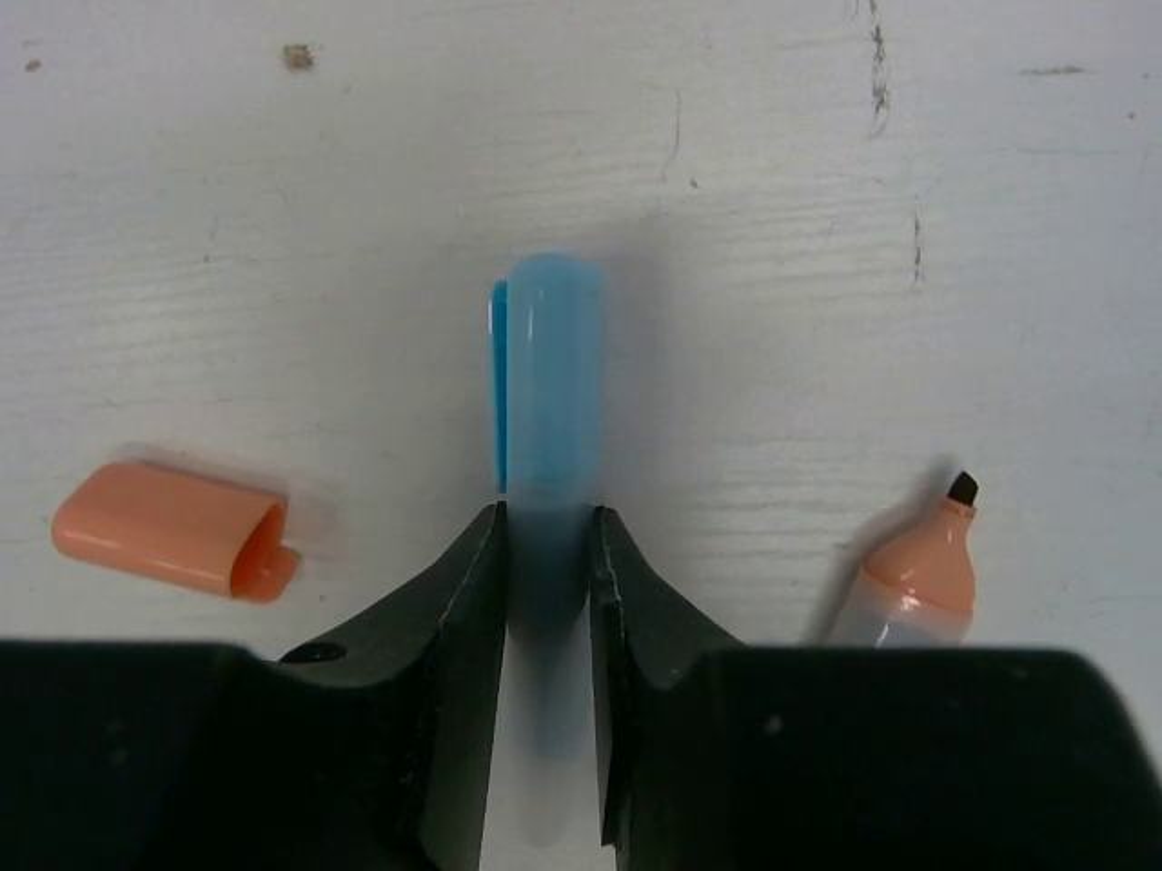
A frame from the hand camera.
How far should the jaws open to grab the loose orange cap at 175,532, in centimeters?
I'd say 2.3 cm.

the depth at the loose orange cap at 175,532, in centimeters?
14.3 cm, roughly.

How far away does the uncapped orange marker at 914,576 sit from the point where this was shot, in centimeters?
Its depth is about 13.9 cm.

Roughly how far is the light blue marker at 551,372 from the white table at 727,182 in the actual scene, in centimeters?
It's about 5.2 cm.

